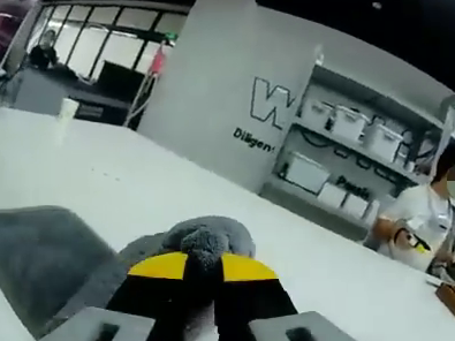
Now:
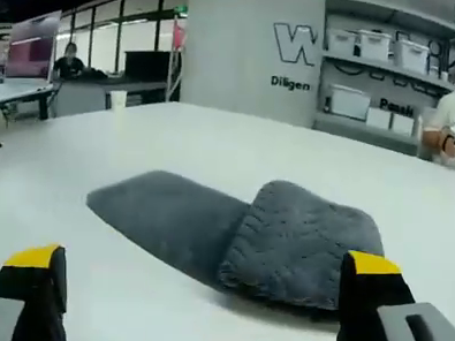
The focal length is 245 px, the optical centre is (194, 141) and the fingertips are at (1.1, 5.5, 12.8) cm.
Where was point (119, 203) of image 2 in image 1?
[3, 235]
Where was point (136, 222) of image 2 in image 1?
[8, 266]
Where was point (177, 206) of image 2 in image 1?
[57, 260]
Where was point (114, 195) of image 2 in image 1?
[2, 223]
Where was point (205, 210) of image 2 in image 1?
[79, 274]
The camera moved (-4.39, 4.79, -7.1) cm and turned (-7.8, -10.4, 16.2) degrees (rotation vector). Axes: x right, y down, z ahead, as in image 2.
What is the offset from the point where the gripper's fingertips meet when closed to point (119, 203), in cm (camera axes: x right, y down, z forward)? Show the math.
Match in image 1: (3, 235)
Lens distortion: too large to triangulate
Estimated depth ≈ 33.4 cm
Right of the camera ≈ -10.9 cm
Down from the camera ≈ 8.9 cm
From the fingertips = (right, down, depth) − fingertips = (-10.9, 8.9, 33.4) − (1.1, 5.5, 12.8) = (-12.0, 3.4, 20.6) cm
Would the fingertips close on that exact spot? no
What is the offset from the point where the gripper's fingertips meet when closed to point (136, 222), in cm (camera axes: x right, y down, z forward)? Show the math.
Match in image 1: (8, 266)
Lens distortion: too large to triangulate
Estimated depth ≈ 29.9 cm
Right of the camera ≈ -7.6 cm
Down from the camera ≈ 10.5 cm
From the fingertips = (right, down, depth) − fingertips = (-7.6, 10.5, 29.9) − (1.1, 5.5, 12.8) = (-8.7, 5.0, 17.1) cm
Would the fingertips close on that exact spot? no
